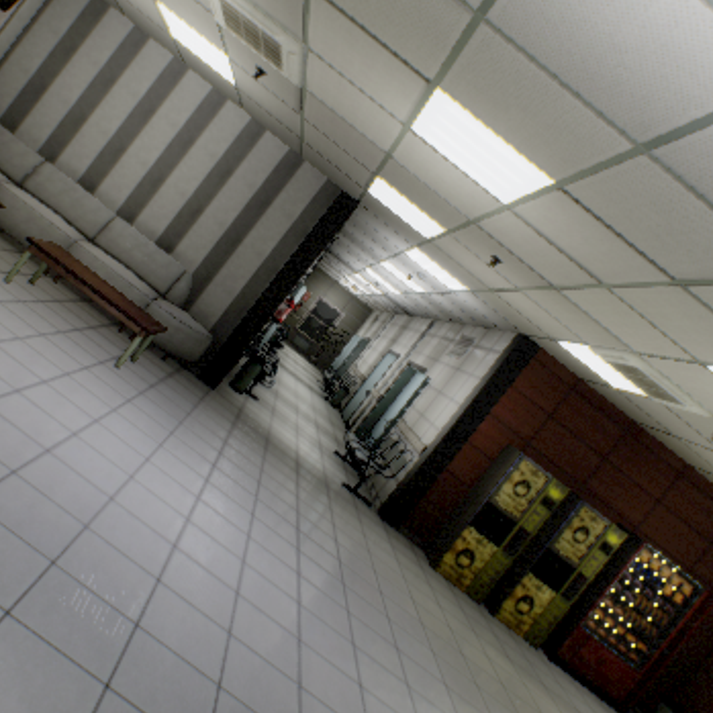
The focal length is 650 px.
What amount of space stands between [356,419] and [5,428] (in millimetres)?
11631

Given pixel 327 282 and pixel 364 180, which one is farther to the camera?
pixel 327 282

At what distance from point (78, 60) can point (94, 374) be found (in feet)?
16.7

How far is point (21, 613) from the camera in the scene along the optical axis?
8.69 ft

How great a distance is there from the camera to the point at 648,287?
4.71 meters

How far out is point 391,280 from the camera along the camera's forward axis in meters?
14.3

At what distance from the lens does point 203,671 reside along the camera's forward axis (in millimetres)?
3229

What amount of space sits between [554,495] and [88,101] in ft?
26.8

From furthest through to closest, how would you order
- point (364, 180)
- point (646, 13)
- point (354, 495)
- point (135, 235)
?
1. point (354, 495)
2. point (135, 235)
3. point (364, 180)
4. point (646, 13)

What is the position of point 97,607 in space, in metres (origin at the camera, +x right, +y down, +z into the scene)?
(-1.22, 1.17, 3.04)

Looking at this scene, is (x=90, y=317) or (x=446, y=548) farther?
(x=446, y=548)

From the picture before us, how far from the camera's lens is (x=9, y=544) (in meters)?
2.96

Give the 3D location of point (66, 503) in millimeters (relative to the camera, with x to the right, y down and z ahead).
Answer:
(-1651, 825, 3636)

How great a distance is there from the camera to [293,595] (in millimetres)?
4818

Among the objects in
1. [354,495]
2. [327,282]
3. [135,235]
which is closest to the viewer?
[135,235]

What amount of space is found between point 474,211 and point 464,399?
14.2ft

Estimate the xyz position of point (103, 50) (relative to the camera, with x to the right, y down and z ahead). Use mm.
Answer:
(-3464, -4181, 8474)

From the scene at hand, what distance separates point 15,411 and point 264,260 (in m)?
5.17

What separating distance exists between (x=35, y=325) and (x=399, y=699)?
4.43 meters

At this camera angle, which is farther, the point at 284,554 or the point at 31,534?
the point at 284,554

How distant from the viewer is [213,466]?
6080mm

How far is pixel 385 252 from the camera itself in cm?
1131

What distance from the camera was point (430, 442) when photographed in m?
9.81
